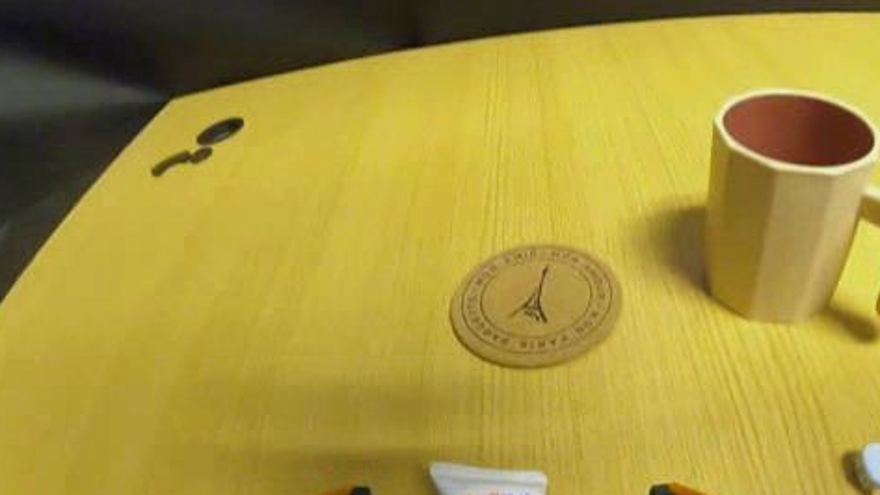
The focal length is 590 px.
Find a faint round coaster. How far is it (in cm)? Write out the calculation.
Pixel: (533, 311)
Endpoints: (450, 318), (618, 294)
Size in pixels = √((618 - 450)² + (318 - 294)²) = 170 px
Actual size ≈ 8.9 cm
Distance = focal length · actual size / size in pixels = 590 · 8.9 / 170 = 30.9 cm
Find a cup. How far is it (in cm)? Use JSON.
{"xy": [797, 144], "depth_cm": 27.0}
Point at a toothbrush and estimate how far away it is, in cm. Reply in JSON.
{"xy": [879, 466], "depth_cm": 19.6}
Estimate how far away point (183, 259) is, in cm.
38.2
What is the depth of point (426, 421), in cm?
26.1
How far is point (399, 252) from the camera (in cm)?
36.0
